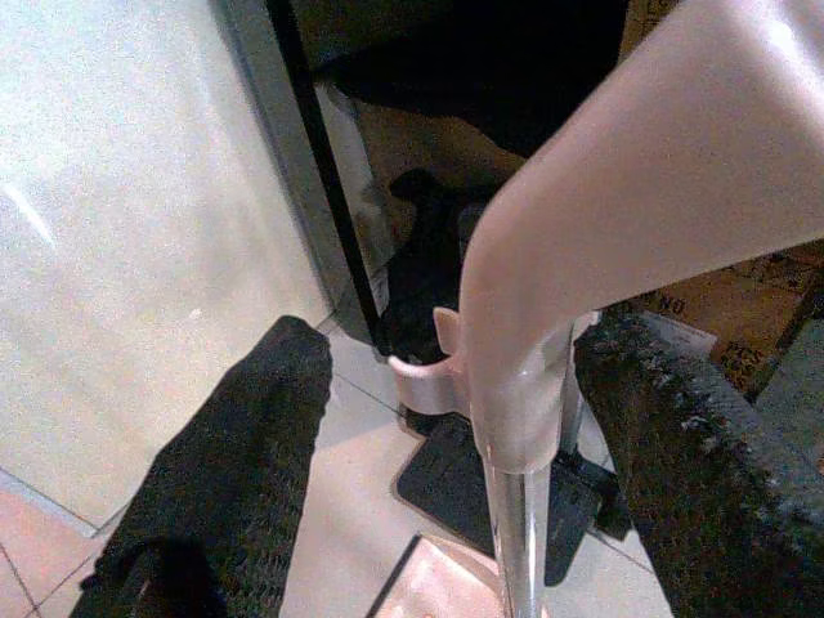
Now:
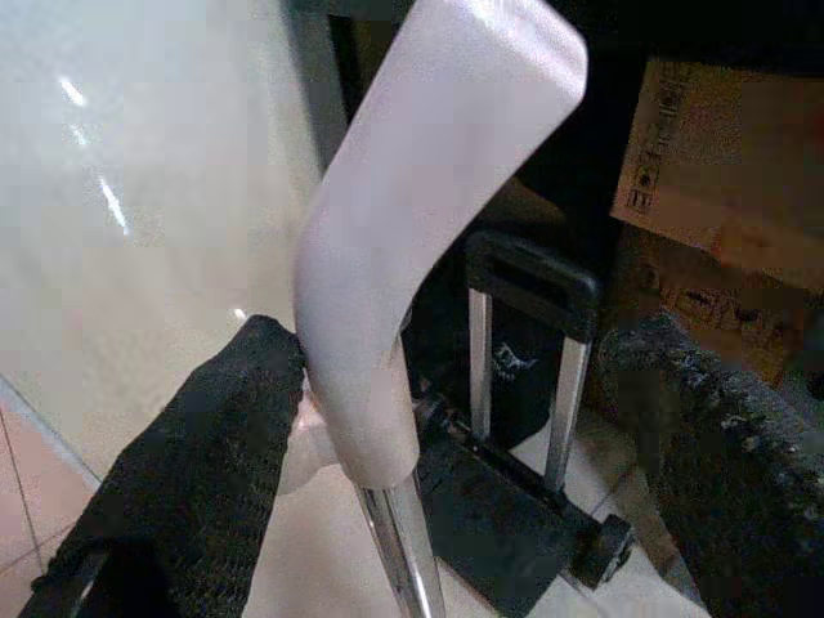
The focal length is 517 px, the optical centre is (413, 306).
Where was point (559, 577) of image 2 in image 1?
[587, 535]
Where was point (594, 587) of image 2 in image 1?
[622, 538]
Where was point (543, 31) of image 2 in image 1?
moved
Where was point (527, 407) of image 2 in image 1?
hidden
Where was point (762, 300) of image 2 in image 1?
hidden
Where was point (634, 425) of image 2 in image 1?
on the gripper
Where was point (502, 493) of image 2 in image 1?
hidden
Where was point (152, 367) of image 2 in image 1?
[126, 397]
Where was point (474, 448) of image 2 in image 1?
hidden
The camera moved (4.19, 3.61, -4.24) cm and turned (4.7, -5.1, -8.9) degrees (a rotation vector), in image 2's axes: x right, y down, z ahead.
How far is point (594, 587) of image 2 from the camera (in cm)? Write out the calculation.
In image 1: (622, 538)
Lens distortion: small
Corrected for the turn = (622, 538) rotated by (-4.7, 5.1, 8.9) degrees = (643, 638)
Parallax in y = 638 - 587 = 51 px
Pixels from centre = 638 - 306 = 332 px
Depth = (focal length · move down - pixels from centre · move ahead) / parallax = (517 · 3.61 - 332 · (-4.24)) / 51 = (1866.37 - (-1407.68)) / 51 = 3274.05 / 51 = 64.2 cm
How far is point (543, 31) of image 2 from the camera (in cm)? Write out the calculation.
In image 1: it moved, so can't triangulate
Depth by eye ≈ 6.1 cm
